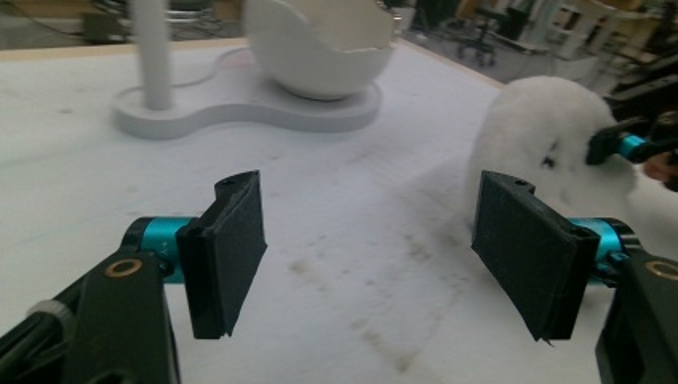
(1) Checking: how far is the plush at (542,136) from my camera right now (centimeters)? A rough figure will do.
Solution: Around 22 centimeters.
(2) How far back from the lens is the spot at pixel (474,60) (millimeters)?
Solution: Around 3346 millimeters.
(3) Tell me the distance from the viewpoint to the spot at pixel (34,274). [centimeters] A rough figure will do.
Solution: Around 15 centimeters.
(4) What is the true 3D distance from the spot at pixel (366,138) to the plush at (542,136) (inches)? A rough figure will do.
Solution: Around 6 inches.
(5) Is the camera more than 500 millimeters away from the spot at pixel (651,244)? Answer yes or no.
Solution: No.
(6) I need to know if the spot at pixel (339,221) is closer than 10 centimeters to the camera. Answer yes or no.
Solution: No.
